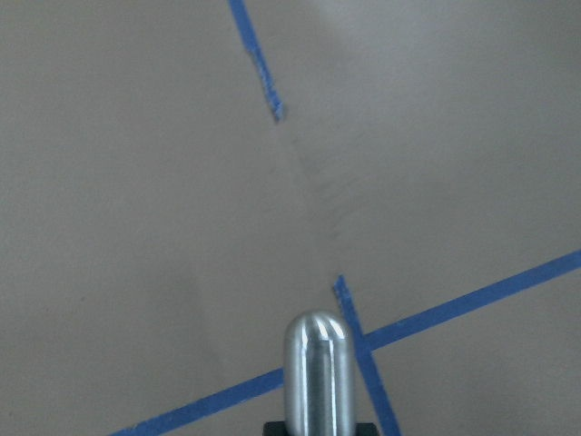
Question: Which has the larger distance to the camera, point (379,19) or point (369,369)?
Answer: Probably point (379,19).

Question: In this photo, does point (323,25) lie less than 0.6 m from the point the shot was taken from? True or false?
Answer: true

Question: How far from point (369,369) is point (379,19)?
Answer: It's about 0.263 m.

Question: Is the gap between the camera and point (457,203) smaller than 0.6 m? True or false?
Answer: true

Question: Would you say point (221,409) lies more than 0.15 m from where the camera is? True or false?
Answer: true

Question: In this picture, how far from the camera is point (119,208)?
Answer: Somewhere near 0.292 m.

